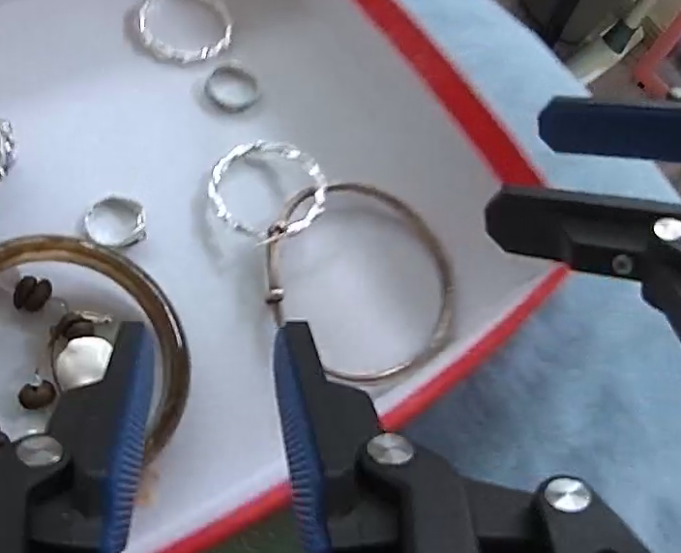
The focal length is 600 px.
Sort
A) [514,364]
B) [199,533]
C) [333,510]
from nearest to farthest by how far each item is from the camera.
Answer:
[333,510], [199,533], [514,364]

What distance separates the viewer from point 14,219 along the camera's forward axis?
0.163 m

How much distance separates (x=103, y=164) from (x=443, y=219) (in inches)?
4.87

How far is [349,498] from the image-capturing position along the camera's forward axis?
80 mm

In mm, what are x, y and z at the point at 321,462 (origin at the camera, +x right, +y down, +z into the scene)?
(-2, 27, 83)

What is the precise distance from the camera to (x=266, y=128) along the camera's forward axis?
0.691 ft

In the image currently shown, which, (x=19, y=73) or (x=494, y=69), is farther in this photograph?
(x=494, y=69)

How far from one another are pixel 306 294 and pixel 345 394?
0.094 meters

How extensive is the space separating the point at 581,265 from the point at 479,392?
0.075 meters

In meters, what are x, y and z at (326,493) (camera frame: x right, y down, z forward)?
(-0.001, 0.030, 0.079)

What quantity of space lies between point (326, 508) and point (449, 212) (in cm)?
15.9

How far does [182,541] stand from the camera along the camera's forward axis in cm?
12.4

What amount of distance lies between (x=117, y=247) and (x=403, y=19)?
0.435 ft

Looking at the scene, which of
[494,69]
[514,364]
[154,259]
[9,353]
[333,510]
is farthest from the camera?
[494,69]

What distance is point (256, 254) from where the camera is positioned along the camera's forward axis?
0.191 metres

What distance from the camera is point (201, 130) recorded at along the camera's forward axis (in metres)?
0.200

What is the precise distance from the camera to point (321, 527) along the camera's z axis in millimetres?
77

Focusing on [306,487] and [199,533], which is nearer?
[306,487]

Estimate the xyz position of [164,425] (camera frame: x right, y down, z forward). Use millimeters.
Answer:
(-47, 42, 156)

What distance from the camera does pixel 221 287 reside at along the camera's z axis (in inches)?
7.16

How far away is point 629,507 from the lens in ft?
0.642

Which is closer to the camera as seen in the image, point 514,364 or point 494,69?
point 514,364

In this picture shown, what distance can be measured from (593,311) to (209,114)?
0.168 m
